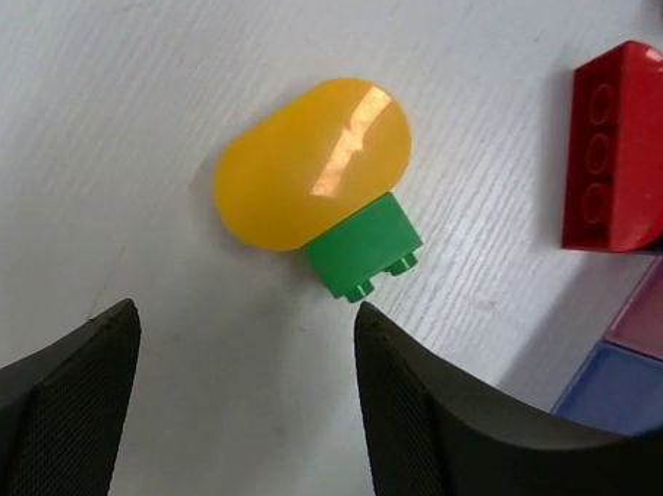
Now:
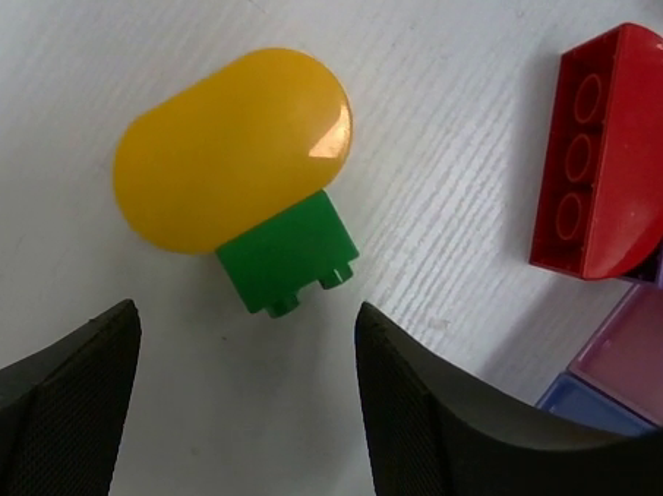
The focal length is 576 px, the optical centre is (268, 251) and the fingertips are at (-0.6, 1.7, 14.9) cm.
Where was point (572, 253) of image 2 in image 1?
[599, 234]
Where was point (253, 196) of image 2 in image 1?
[332, 200]
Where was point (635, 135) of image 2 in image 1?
[644, 131]
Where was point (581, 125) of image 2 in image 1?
[597, 126]
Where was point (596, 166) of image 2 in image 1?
[613, 159]
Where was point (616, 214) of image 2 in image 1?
[634, 197]
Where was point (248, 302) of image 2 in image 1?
[331, 289]
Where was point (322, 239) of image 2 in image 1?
[391, 233]
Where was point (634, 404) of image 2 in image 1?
out of view
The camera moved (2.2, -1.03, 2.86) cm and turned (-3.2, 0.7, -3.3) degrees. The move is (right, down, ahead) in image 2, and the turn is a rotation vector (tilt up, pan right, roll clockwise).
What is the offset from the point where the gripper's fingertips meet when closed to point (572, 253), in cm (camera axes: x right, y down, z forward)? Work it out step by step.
Match in image 1: (599, 234)
Lens distortion: small
Without the rotation = (599, 234) rotated by (3.2, -0.7, 3.3) degrees = (592, 221)
Disparity in y = 221 - 253 = -32 px
Pixels from centre = 221 - 251 = -30 px
Depth = (focal length * move down - pixels from centre * move ahead) / disparity = (576 * (-1.03) - (-30) * 2.86) / (-32) = (-593.28 - (-85.8)) / (-32) = -507.48 / (-32) = 15.9 cm
Right of the camera ~ 8.6 cm
Down from the camera ~ 0.1 cm
From the fingertips = (right, down, depth) - fingertips = (8.6, 0.1, 15.9) - (-0.6, 1.7, 14.9) = (9.2, -1.6, 1.0) cm
If I closed now, would that point be between the fingertips? no
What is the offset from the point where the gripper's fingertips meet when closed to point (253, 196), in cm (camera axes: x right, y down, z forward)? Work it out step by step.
Match in image 1: (332, 200)
Lens distortion: small
Without the rotation = (332, 200) rotated by (3.2, -0.7, 3.3) degrees = (329, 171)
Disparity in x = 329 - 253 = 76 px
Pixels from centre = 329 - 268 = 61 px
Depth = (focal length * move right - pixels from centre * move ahead) / disparity = (576 * 2.2 - 61 * 2.86) / 76 = (1267.2 - 174.46) / 76 = 1092.74 / 76 = 14.4 cm
Right of the camera = (x - centre x) * depth / focal length = (253 - 268) * 14.4 / 576 = -0.4 cm
Down from the camera = (y - centre y) * depth / focal length = (196 - 251) * 14.4 / 576 = -1.4 cm
From the fingertips = (right, down, depth) - fingertips = (-0.4, -1.4, 14.4) - (-0.6, 1.7, 14.9) = (0.2, -3.1, -0.5) cm
If I closed now, would that point be between the fingertips? no
